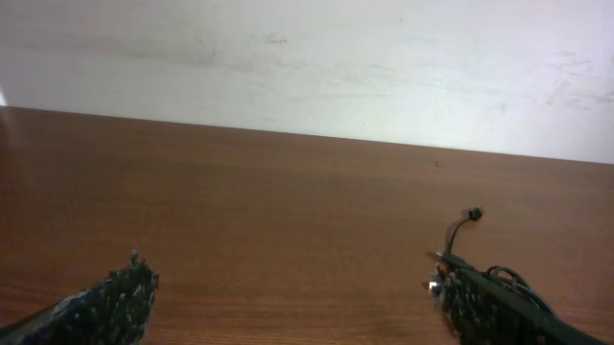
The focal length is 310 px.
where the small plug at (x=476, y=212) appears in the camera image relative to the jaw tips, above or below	above
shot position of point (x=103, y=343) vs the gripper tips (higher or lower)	lower
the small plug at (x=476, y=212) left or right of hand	right
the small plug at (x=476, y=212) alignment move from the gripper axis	24 cm right and 17 cm down
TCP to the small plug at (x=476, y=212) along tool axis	30 cm
